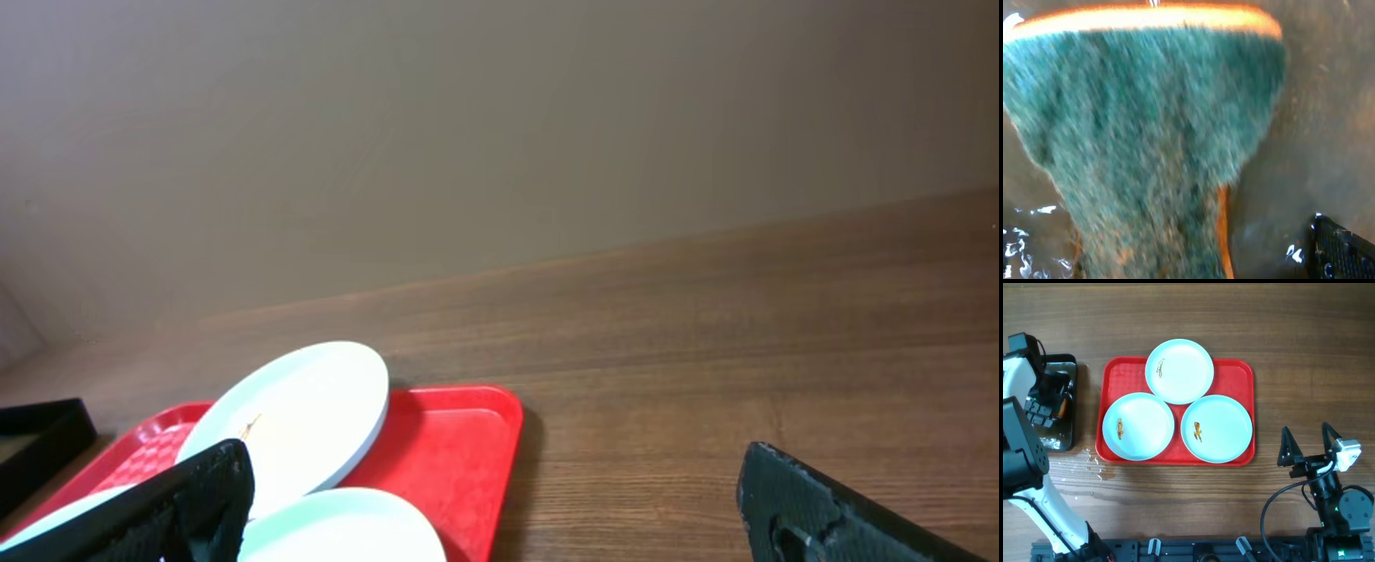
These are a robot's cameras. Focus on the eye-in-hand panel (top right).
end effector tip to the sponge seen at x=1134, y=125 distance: 42 mm.
